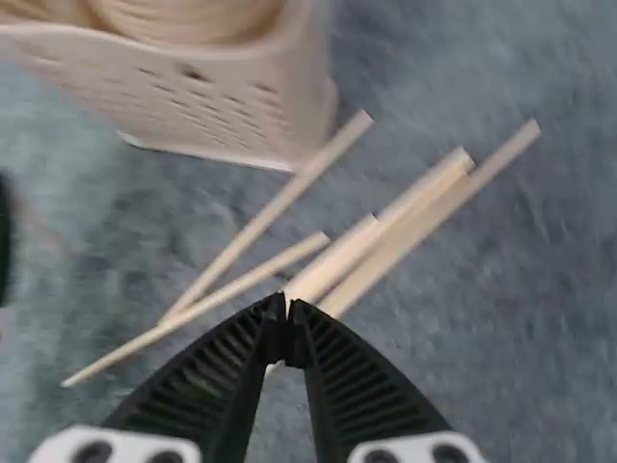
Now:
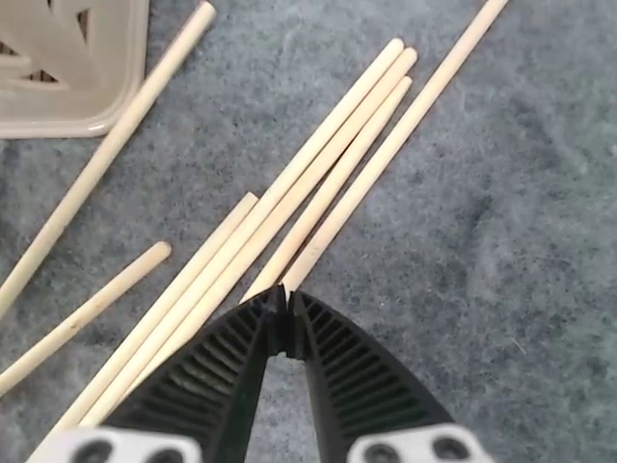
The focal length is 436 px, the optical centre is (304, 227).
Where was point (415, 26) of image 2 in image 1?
[476, 145]
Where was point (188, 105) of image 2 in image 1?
[346, 165]
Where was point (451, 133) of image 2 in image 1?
[484, 206]
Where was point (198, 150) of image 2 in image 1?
[348, 190]
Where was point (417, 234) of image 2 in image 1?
[457, 255]
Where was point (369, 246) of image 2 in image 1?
[431, 256]
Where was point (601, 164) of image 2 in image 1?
[557, 237]
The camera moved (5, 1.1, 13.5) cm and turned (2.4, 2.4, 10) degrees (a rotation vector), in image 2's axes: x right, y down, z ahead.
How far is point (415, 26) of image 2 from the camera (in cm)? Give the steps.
Match in image 1: (476, 145)
Lens distortion: small
Without the rotation = (476, 145) rotated by (-2.4, -2.4, -10) degrees = (439, 138)
Shift in y = 138 − 26 = 112 px
Pixels from centre = 138 − 227 = -89 px
Depth = (focal length × move down − pixels from centre × move ahead) ÷ shift = (436 × 1.1 − (-89) × 13.5) ÷ 112 = (479.6 − (-1201.5)) ÷ 112 = 1681.1 ÷ 112 = 15.0 cm
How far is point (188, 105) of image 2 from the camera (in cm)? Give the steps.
Match in image 1: (346, 165)
Lens distortion: small
Without the rotation = (346, 165) rotated by (-2.4, -2.4, -10) degrees = (318, 179)
Shift in x = 318 − 188 = 130 px
Pixels from centre = 318 − 304 = 14 px
Depth = (focal length × move right − pixels from centre × move ahead) ÷ shift = (436 × 5 − 14 × 13.5) ÷ 130 = (2180 − 189) ÷ 130 = 1991 ÷ 130 = 15.3 cm
